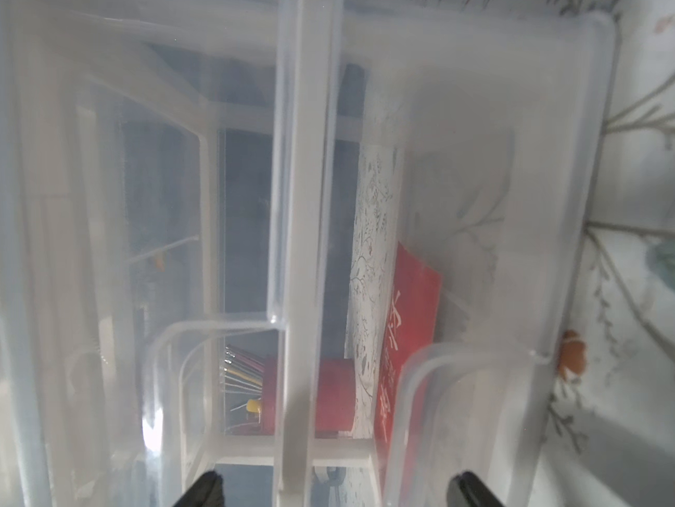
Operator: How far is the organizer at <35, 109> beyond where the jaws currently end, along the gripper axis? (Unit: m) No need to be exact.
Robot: 0.03 metres.
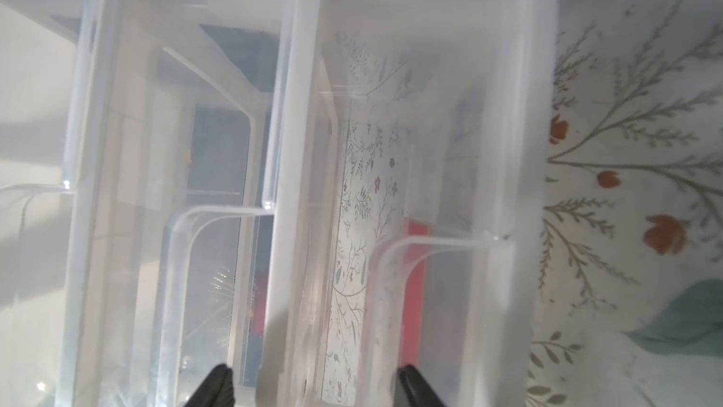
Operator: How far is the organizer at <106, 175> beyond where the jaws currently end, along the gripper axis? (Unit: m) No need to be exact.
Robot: 0.03 metres.
